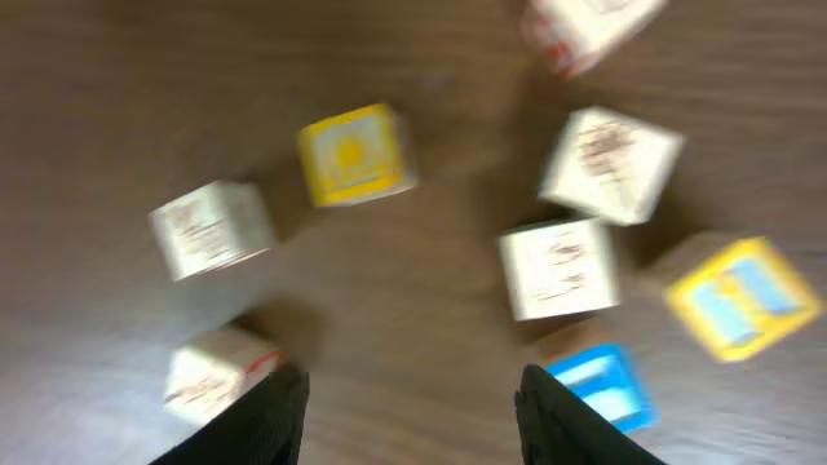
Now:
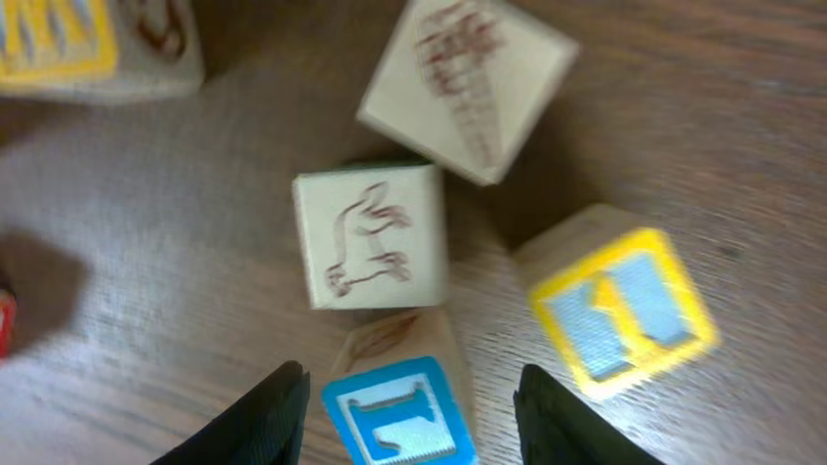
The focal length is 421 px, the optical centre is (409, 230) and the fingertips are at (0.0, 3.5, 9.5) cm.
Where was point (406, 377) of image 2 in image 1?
[597, 359]
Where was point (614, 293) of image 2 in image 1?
[734, 284]
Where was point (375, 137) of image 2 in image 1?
[540, 204]
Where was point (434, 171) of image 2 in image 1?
[602, 220]
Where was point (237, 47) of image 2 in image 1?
[437, 162]
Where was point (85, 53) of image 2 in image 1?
[381, 177]
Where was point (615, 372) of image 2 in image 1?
[751, 339]
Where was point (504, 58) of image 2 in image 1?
[638, 150]
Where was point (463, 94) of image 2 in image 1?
[610, 174]
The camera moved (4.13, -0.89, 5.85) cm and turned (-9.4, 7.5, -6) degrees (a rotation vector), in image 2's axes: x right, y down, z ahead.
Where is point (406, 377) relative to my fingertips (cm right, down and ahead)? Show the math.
Match in image 1: (597, 359)
Lens distortion: small
With the camera's turn undone = (597, 359) rotated by (9.4, -7.5, 6) degrees = (519, 297)
Parallax in x = 519 - 406 = 113 px
Pixels from centre = 519 - 409 = 110 px
Depth = (focal length × move right - pixels from centre × move ahead) / parallax = (421 × 4.13 - 110 × 5.85) / 113 = (1738.73 - 643.5) / 113 = 1095.23 / 113 = 9.7 cm
Right of the camera = (x - centre x) × depth / focal length = (406 - 409) × 9.7 / 421 = -0.1 cm
Down from the camera = (y - centre y) × depth / focal length = (377 - 230) × 9.7 / 421 = 3.4 cm
Offset = (right, down, depth) - fingertips = (-0.1, 3.4, 9.7) - (0.0, 3.5, 9.5) = (-0.1, -0.1, 0.2) cm
Would the fingertips close on that exact spot? yes
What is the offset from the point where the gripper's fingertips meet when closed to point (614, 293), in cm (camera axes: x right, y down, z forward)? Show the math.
Match in image 1: (734, 284)
Lens distortion: small
With the camera's turn undone = (734, 284) rotated by (9.4, -7.5, 6) degrees = (647, 241)
Parallax in y = 241 - 293 = -52 px
Pixels from centre = 241 - 230 = 11 px
Depth = (focal length × move down - pixels from centre × move ahead) / parallax = (421 × (-0.89) - 11 × 5.85) / (-52) = (-374.69 - 64.35) / (-52) = -439.04 / (-52) = 8.4 cm
Right of the camera = (x - centre x) × depth / focal length = (614 - 409) × 8.4 / 421 = 4.1 cm
Down from the camera = (y - centre y) × depth / focal length = (293 - 230) × 8.4 / 421 = 1.3 cm
Offset = (right, down, depth) - fingertips = (4.1, 1.3, 8.4) - (0.0, 3.5, 9.5) = (4.1, -2.2, -1.1) cm
Would the fingertips close on that exact spot? no
